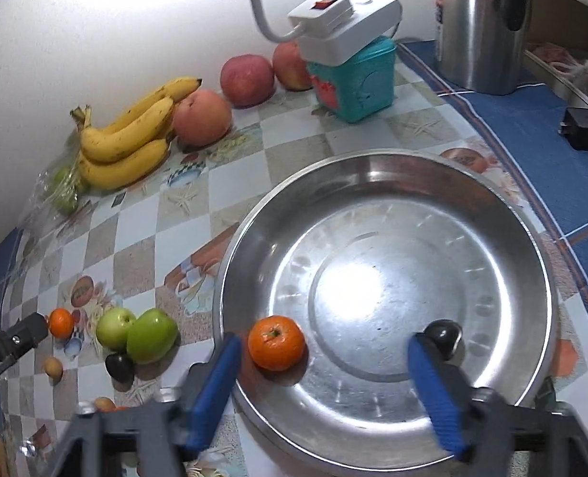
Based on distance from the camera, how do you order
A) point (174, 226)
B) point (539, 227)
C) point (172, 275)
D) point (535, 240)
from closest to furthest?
point (535, 240) < point (539, 227) < point (172, 275) < point (174, 226)

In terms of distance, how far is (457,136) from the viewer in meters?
0.257

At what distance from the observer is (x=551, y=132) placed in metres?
0.233

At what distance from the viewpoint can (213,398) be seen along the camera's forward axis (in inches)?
2.91

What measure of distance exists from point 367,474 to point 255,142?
0.325 meters

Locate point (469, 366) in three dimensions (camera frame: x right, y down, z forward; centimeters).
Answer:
(11.7, 8.5, 15.7)

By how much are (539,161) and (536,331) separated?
0.194 m

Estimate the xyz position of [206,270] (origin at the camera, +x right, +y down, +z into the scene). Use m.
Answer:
(-0.078, 0.028, 0.252)

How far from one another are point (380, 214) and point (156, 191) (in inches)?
10.19

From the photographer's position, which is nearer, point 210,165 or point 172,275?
point 172,275

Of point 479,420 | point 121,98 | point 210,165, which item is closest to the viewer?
point 479,420

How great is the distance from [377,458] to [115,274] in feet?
1.000

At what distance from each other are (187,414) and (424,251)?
19.7cm

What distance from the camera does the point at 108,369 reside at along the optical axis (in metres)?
0.206

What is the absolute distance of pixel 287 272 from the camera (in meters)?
0.228

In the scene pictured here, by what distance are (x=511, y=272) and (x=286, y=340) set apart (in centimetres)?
16.8

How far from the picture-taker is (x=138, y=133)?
322 millimetres

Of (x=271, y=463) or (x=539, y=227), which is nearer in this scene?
(x=271, y=463)

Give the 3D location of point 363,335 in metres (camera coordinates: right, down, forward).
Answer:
(0.047, 0.067, 0.190)

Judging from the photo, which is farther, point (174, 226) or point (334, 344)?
point (174, 226)

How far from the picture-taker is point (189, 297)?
0.799 feet

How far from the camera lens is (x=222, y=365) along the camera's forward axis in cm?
8.8

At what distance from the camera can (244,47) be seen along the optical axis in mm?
374
